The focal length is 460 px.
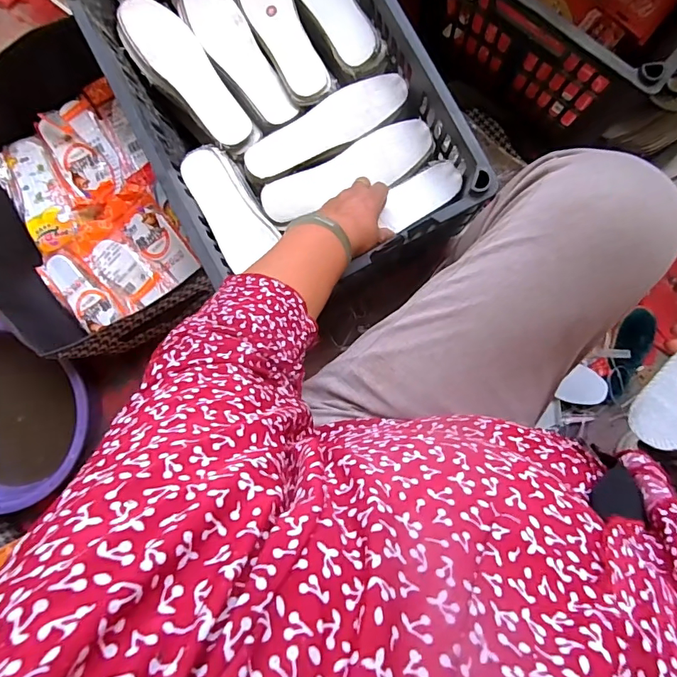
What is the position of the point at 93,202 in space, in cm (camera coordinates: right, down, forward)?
(-41.4, -23.3, 78.2)

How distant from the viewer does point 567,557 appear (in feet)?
0.64

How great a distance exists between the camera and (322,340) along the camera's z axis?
2.568ft

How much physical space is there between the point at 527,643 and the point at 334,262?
1.157 ft

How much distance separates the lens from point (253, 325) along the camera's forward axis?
1.113ft

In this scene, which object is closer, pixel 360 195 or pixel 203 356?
pixel 203 356

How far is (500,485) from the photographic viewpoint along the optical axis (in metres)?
0.21

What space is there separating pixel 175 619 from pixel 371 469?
0.10 meters

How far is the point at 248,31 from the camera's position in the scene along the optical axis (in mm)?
604

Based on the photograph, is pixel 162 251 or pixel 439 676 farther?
pixel 162 251

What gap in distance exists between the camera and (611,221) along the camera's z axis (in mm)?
298

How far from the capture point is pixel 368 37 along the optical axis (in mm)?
559

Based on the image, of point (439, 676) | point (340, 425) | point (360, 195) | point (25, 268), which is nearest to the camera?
point (439, 676)

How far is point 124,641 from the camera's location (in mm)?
132

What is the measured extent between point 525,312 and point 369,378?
0.13m

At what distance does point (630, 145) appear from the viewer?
2.263ft

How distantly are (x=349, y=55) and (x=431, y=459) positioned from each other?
21.74 inches

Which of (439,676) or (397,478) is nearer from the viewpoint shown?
(439,676)

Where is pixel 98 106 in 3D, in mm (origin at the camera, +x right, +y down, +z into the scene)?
(-411, -399, 780)

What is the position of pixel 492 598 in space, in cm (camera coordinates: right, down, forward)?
(5.6, 9.4, 17.1)

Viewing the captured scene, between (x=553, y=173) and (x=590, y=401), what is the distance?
1.753 ft

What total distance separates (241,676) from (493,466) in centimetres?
14.1

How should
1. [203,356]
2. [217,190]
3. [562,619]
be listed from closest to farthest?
1. [562,619]
2. [203,356]
3. [217,190]
